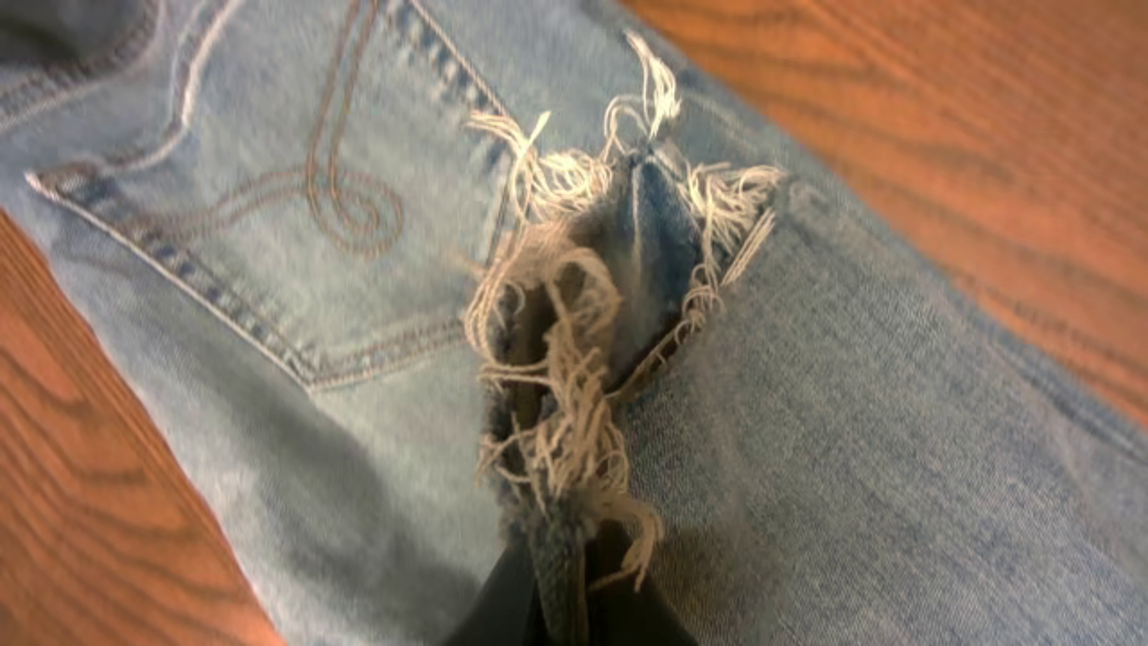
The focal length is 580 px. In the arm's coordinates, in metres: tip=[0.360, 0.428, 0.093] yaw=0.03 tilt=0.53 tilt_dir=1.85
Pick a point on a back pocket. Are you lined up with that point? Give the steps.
Back pocket: at (309, 189)
Going straight down, the gripper lands at: (609, 458)
Offset right in the image ≈ -0.102 m
Offset up in the image ≈ 0.087 m
Image right, in the arm's axes = (cos(yaw), sin(yaw)) = (cos(0.03), sin(0.03)) = (1.000, 0.030)
Image up, in the arm's axes = (-sin(yaw), cos(yaw)) = (-0.030, 1.000)
Move = offset right · image right + offset up · image up = -0.102 · (1.000, 0.030) + 0.087 · (-0.030, 1.000) = (-0.105, 0.084) m
Goal = tip + move = (0.360, 0.428) + (-0.105, 0.084) = (0.255, 0.512) m
Length of the move = √((-0.105)² + 0.084²) = 0.134 m
Lined up (within 0.02 m)? 0.134 ≥ 0.02, so no
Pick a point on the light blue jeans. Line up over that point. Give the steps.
Light blue jeans: at (890, 478)
Going straight down, the gripper lands at: (609, 458)
Offset right in the image ≈ 0.084 m
Offset up in the image ≈ -0.006 m
Image right, in the arm's axes = (cos(yaw), sin(yaw)) = (cos(0.03), sin(0.03)) = (1.000, 0.030)
Image up, in the arm's axes = (-sin(yaw), cos(yaw)) = (-0.030, 1.000)
Move = offset right · image right + offset up · image up = 0.084 · (1.000, 0.030) + (-0.006) · (-0.030, 1.000) = (0.084, -0.003) m
Goal = tip + move = (0.360, 0.428) + (0.084, -0.003) = (0.444, 0.425) m
Length of the move = √(0.084² + (-0.003)²) = 0.084 m
Lined up already (within 0.02 m)? 0.084 ≥ 0.02, so no
